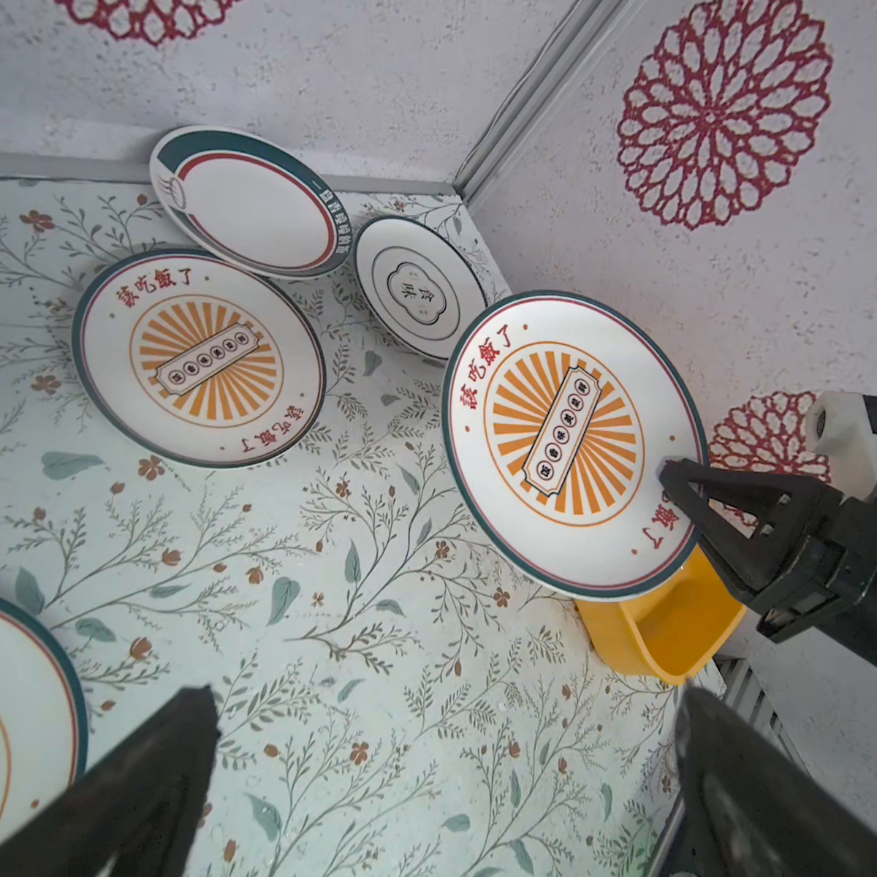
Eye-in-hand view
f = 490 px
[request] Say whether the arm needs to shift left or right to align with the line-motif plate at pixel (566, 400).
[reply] Right.
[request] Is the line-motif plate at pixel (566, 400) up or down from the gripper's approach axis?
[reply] Down.
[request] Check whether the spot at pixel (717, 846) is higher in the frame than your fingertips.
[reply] No.
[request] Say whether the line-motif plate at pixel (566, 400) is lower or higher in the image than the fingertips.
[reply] Higher.
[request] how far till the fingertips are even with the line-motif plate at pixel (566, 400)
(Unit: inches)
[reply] 8.7 inches.
